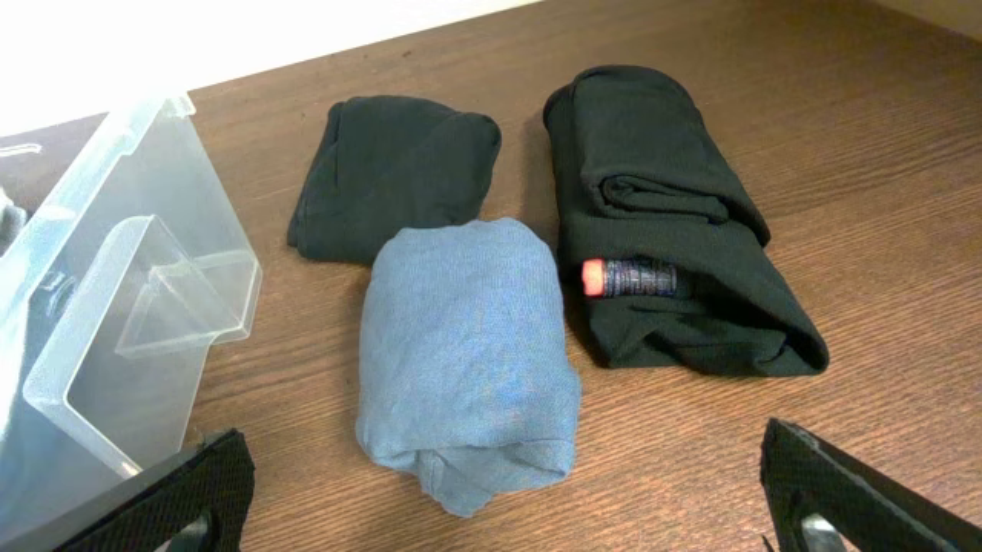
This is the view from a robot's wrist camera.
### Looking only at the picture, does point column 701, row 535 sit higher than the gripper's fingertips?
no

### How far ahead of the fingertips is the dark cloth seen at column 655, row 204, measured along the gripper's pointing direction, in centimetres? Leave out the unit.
17.9

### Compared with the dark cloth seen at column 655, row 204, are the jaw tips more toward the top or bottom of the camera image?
bottom

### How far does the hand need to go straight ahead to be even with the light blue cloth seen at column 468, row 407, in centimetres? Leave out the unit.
7.4

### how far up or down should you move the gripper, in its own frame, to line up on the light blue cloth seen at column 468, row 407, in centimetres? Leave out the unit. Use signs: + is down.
+4.9

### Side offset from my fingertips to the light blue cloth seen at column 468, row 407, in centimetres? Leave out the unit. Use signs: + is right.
-0.7

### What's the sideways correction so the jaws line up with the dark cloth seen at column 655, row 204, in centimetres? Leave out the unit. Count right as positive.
+8.7

